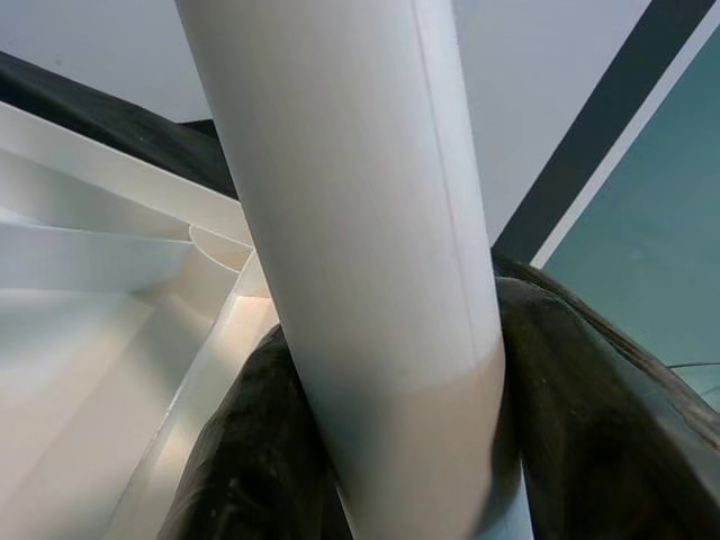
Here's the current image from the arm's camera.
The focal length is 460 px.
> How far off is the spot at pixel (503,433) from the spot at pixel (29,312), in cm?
20.1
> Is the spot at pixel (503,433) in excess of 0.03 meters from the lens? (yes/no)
Yes
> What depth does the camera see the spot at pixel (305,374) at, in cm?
6.6
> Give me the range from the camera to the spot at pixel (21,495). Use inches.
5.4
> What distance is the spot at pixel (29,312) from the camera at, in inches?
7.5
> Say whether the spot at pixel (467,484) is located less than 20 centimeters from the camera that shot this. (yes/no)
Yes
